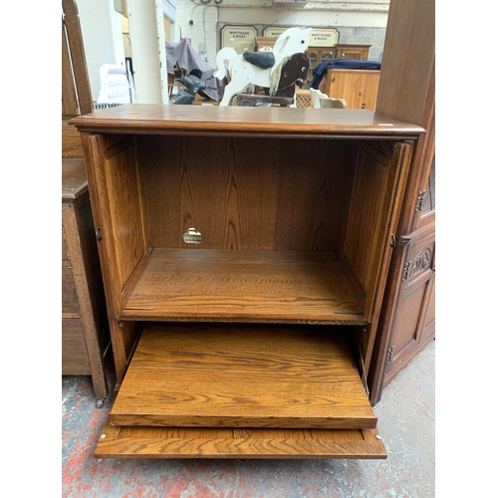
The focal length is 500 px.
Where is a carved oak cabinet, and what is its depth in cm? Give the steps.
Location: (244, 275)
Opposite edges: (238, 457), (250, 108)
Size in the image = √((250 - 238)² + (457 - 108)²) = 349 px
True size ≈ 114.1 cm
Depth = focal length × true size / size in the image = 500 × 114.1 / 349 = 163.5 cm
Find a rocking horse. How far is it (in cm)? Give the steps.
Location: (260, 64)
Opposite edges: (218, 79), (310, 30)
Size in the image = √((310 - 218)² + (79 - 30)²) = 104 px
True size ≈ 76.0 cm
Depth = focal length × true size / size in the image = 500 × 76.0 / 104 = 365.4 cm
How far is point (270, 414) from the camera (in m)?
1.46
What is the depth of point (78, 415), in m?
1.71
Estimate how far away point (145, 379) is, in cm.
155.3
